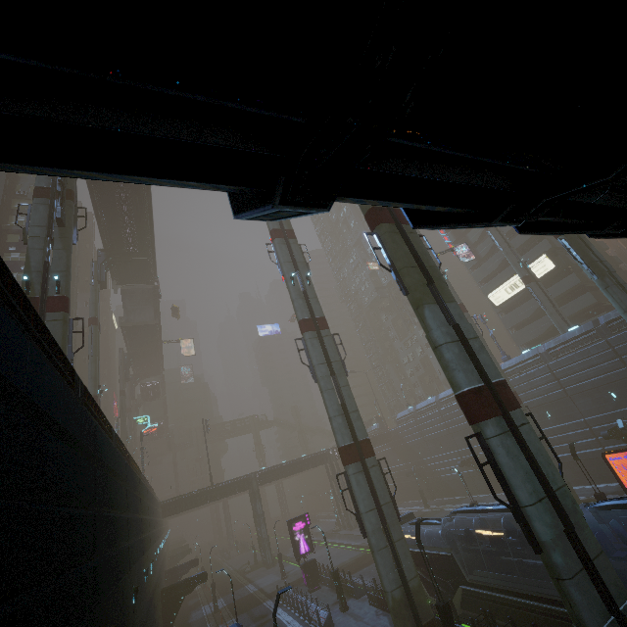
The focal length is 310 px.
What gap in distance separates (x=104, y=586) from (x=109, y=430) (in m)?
6.76

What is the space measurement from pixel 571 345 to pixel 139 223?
165ft

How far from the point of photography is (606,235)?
3.41m

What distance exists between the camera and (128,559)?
1059 cm

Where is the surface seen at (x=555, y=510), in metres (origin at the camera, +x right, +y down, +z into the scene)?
(7.39, 6.02, 9.55)

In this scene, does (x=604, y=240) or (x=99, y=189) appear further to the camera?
(x=604, y=240)

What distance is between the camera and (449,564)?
57.6 feet

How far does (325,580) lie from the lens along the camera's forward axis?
29.3 meters

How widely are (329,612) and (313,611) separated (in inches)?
105

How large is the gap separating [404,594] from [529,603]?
5665 millimetres

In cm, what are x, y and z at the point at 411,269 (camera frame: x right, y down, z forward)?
(418, -185, 1331)

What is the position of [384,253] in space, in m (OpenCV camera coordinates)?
(3.13, -2.65, 13.80)

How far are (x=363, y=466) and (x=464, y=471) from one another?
35.0 meters

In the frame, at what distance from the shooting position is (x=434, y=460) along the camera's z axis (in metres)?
50.0

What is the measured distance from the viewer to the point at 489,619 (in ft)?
49.5

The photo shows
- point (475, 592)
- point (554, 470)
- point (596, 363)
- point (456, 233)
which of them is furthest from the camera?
point (456, 233)

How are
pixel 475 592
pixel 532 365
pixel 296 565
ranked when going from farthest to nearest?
pixel 296 565, pixel 532 365, pixel 475 592

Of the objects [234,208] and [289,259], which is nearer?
[234,208]

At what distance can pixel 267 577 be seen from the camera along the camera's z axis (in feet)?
127

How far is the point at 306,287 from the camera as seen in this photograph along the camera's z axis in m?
24.8

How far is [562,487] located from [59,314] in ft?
78.5

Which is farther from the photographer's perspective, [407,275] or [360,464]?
[360,464]

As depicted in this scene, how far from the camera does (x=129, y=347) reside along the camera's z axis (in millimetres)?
56625
